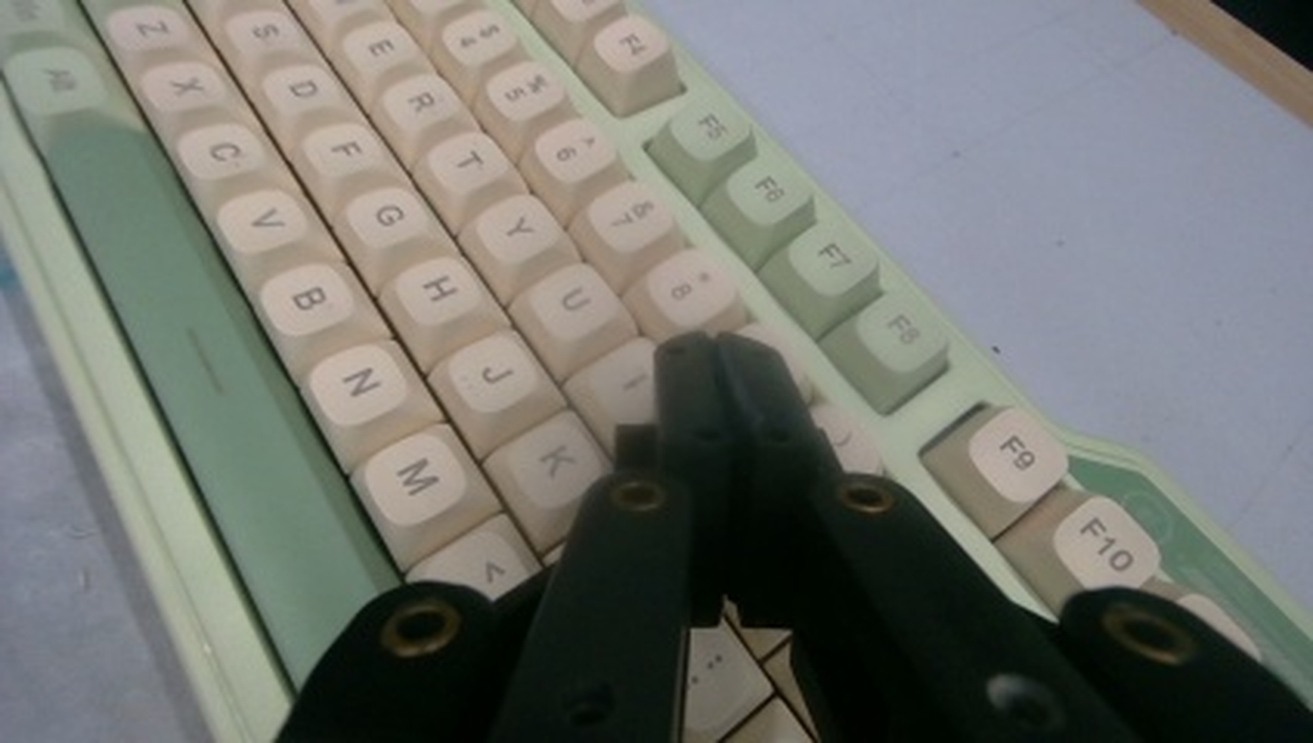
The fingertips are 3.3 cm off the table.
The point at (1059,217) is 0.0 cm above the table.
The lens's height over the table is 13.2 cm.
